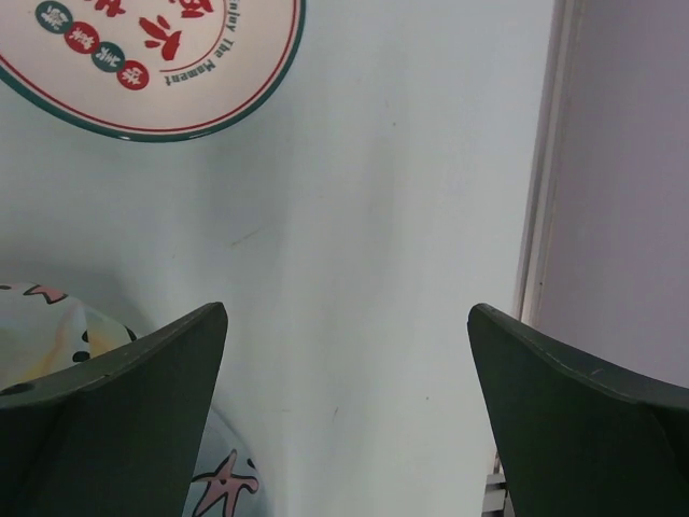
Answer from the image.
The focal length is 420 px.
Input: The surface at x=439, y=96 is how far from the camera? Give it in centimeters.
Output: 34.9 cm
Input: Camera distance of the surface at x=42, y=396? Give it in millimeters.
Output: 68 mm
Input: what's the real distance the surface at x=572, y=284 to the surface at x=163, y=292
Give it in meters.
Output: 0.363 m
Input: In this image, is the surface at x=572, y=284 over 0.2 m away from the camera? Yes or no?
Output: Yes
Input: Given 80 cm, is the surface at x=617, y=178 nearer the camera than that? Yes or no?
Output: Yes
